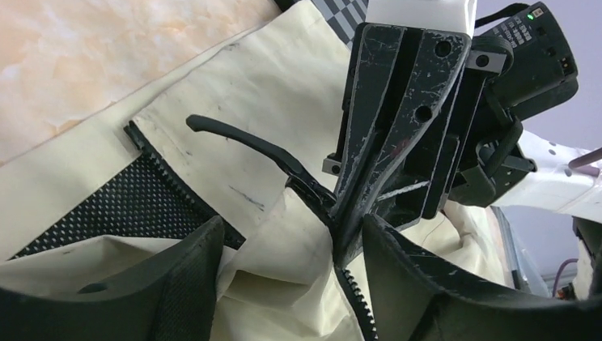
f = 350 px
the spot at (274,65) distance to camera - 29 cm
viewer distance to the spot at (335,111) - 32 cm
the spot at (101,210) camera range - 15 cm
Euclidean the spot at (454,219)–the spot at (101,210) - 46 cm
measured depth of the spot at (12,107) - 14 cm
